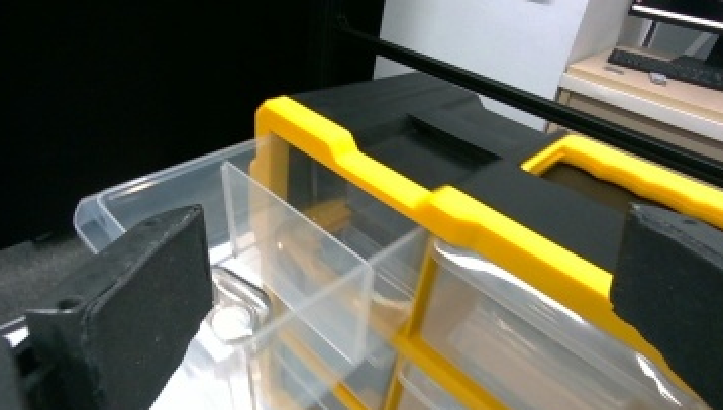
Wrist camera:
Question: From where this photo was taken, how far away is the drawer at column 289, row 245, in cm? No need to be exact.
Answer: 23 cm

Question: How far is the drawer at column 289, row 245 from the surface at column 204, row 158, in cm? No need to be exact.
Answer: 7 cm

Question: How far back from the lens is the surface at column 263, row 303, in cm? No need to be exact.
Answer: 26 cm

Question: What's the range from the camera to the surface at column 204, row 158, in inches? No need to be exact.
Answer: 9 in

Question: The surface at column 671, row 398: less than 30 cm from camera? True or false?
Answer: true

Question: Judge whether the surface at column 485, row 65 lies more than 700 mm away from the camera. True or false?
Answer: true

